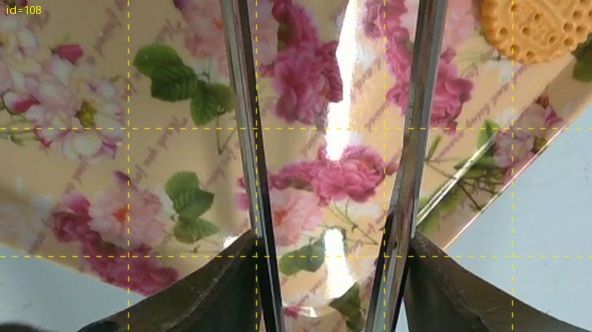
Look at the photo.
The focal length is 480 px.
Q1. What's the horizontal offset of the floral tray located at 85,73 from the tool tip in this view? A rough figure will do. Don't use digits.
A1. Left: eight centimetres.

